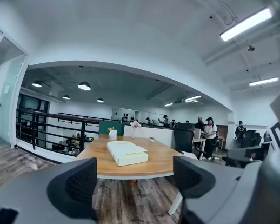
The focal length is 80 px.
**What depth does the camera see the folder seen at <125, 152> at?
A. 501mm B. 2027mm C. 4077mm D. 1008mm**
A.

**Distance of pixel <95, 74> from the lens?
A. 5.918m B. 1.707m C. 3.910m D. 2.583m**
C.

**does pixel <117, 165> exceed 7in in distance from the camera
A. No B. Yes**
B.

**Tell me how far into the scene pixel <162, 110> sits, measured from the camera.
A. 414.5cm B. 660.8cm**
B.

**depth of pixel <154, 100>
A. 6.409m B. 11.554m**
A.

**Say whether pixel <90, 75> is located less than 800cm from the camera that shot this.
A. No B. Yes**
B.

